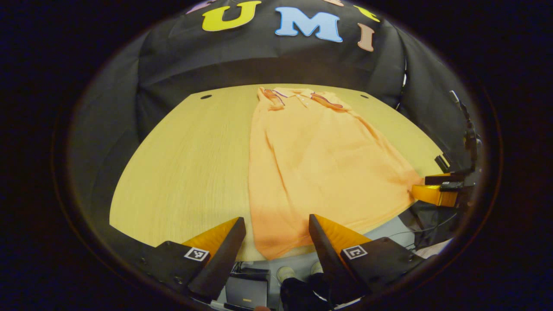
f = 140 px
**Question:** Check which of the point at (283, 230) and the orange polo shirt at (311, 164) is farther from the camera.
**Answer:** The orange polo shirt at (311, 164) is further.

**Question:** Which is the far one, the pale wooden table at (185, 164) or the point at (295, 93)?
**Answer:** The point at (295, 93) lies farther out.

**Question:** Is the gap between the camera and the point at (236, 238) smaller than 160 mm?
**Answer:** yes

**Question:** dist the pale wooden table at (185, 164) to the point at (295, 93)? I need it in mm.
**Answer:** It comes to 506 mm.

**Question:** Find the real distance, not the image one, between the point at (236, 238) and the orange polo shirt at (311, 164). I need it in mm.
**Answer:** ~174 mm

**Question:** Which one is more distant from the lens: the point at (367, 161) or the point at (292, 236)?
**Answer:** I think the point at (367, 161).

**Question:** I need to know if the point at (306, 242) is closer than 70 mm to the camera.
**Answer:** no

**Question:** camera to the point at (373, 181) distance pls
I need it in mm.
**Answer:** I'd estimate 199 mm.

